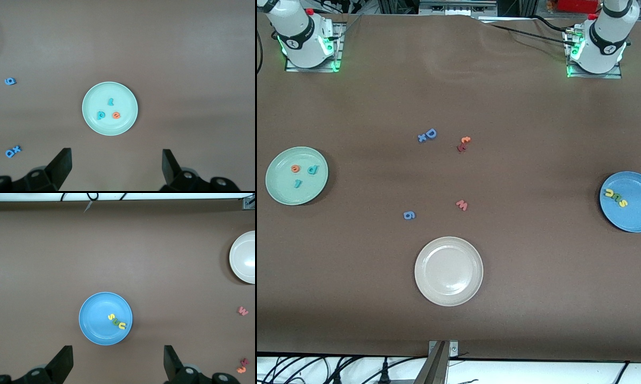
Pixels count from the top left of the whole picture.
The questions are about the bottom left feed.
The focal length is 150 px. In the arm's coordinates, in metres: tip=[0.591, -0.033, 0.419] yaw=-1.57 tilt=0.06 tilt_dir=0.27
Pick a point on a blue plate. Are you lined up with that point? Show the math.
Blue plate: at (95, 320)
Where the gripper would land: (128, 304)
Error right in the picture ≈ -0.124 m
Error up in the picture ≈ -0.062 m
Picture right, in the arm's axes = (cos(yaw), sin(yaw)) = (cos(-1.57), sin(-1.57)) = (0.001, -1.000)
Picture up, in the arm's axes = (-sin(yaw), cos(yaw)) = (1.000, 0.001)
Move = error right × picture right + error up × picture up = -0.124 × (0.001, -1.000) + (-0.062) × (1.000, 0.001) = (-0.062, 0.124) m
Target = tip + move = (0.591, -0.033) + (-0.062, 0.124) = (0.529, 0.091) m
Length of the move = √((-0.062)² + 0.124²) = 0.139 m
Lined up (within 0.02 m)? 0.139 ≥ 0.02, so no
